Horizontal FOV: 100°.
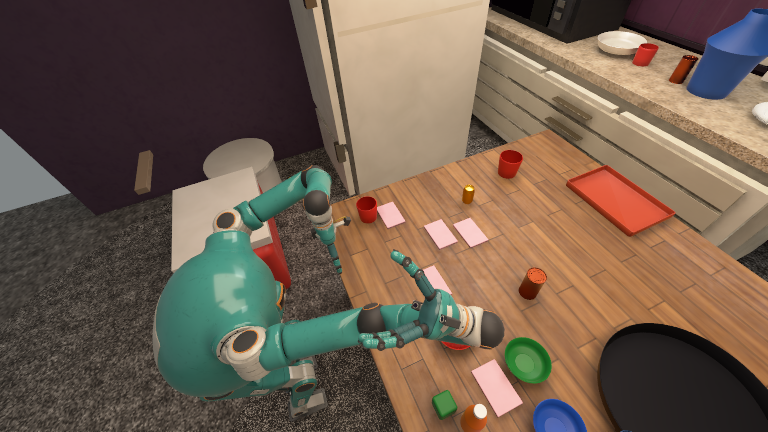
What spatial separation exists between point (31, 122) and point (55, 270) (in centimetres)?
105.9

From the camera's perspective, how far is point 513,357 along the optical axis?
1.06 m

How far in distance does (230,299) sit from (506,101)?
8.504ft

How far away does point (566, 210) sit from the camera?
1.47m

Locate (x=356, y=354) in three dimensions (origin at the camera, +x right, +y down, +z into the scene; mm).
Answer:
(-159, 798, 1865)

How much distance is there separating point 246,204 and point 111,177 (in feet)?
7.54

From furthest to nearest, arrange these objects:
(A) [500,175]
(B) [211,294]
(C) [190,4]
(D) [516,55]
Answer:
(D) [516,55]
(C) [190,4]
(A) [500,175]
(B) [211,294]

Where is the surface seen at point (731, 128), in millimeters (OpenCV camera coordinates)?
(1646, -414, 1532)

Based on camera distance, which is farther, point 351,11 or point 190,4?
point 190,4

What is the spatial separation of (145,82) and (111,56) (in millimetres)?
217

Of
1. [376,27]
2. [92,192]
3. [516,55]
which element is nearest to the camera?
[376,27]

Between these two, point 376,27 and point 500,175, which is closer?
point 500,175

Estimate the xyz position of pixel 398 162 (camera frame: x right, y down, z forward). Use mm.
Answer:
(116, -427, 2582)

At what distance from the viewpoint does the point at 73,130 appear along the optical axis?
2.28 meters

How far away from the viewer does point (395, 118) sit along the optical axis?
228.0 centimetres

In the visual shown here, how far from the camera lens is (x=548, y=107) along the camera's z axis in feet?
7.58

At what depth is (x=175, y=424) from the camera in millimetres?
1686

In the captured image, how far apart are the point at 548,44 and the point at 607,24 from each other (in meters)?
0.45

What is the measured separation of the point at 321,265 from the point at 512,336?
1.47 metres

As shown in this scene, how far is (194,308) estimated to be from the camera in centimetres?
85.0

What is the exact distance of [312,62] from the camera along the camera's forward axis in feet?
7.08

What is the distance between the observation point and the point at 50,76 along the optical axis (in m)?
2.04

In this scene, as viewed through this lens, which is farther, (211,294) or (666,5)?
(666,5)
